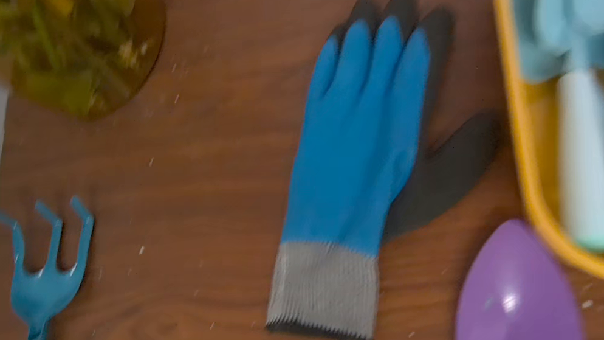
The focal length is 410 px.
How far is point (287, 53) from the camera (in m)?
0.333
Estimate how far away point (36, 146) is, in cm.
38.0
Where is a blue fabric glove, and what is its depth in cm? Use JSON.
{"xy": [365, 97], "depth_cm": 28.6}
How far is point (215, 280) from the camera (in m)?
0.310
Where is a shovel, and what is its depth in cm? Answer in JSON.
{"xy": [519, 319], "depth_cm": 24.9}
